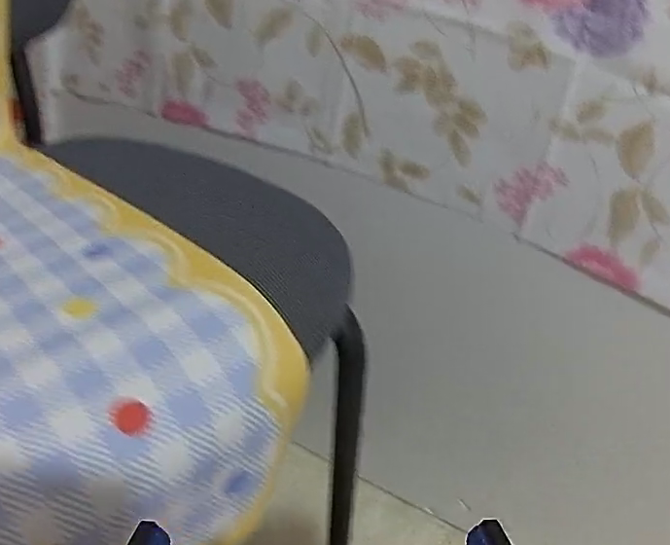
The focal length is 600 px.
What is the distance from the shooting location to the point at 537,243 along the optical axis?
1.828 feet

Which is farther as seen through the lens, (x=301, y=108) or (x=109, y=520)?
(x=301, y=108)

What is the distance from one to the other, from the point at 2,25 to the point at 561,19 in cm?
47.3

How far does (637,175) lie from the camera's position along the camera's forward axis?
19.13 inches

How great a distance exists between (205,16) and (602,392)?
0.594 m

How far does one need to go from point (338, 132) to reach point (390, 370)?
0.280m

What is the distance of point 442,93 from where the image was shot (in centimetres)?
54.9

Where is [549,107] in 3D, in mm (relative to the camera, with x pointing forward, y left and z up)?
(504, -191, 154)

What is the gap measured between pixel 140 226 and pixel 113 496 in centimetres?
17.4

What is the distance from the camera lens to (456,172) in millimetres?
573

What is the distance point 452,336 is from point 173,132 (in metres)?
0.417

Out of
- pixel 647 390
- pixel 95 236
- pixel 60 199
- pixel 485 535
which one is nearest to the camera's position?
pixel 485 535

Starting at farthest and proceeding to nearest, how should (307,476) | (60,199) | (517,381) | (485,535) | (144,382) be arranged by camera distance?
(307,476), (517,381), (60,199), (144,382), (485,535)

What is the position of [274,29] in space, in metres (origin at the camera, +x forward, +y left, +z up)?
(0.604, 0.061, 0.262)

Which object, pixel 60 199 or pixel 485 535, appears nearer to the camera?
pixel 485 535

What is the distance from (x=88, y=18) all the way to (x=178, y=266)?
0.595 m

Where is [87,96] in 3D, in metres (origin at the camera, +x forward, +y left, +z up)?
(0.766, 0.338, 0.257)

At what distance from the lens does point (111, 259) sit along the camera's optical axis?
0.298 meters

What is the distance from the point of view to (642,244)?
504 mm

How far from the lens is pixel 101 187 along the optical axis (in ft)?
1.238

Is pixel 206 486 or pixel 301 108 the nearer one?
pixel 206 486

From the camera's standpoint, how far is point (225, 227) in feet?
1.119

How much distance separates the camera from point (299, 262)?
0.328 meters
